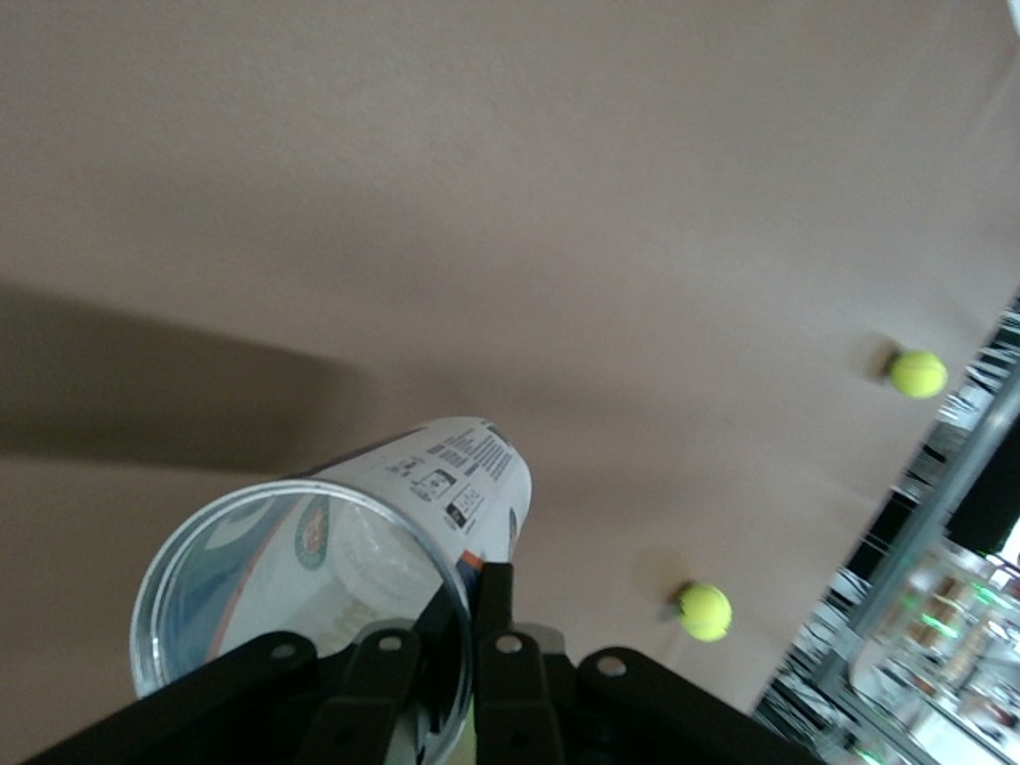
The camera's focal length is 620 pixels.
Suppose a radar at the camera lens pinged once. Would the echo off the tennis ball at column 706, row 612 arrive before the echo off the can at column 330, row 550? no
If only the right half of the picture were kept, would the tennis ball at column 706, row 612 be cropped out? no
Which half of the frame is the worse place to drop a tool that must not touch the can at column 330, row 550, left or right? left
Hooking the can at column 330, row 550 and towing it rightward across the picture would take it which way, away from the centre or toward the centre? toward the centre
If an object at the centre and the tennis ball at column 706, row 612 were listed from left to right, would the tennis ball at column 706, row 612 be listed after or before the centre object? after
